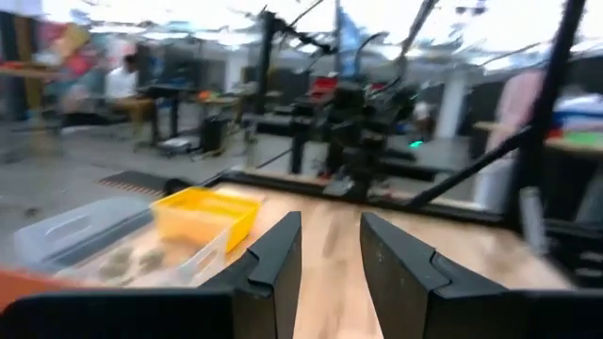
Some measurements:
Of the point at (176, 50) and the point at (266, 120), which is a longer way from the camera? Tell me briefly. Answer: The point at (176, 50), it's more distant.
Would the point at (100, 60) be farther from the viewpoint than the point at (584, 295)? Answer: Yes.
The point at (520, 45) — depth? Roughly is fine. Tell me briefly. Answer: That's 3.8 meters.
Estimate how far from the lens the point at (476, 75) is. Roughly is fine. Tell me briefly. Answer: Roughly 4.0 meters.
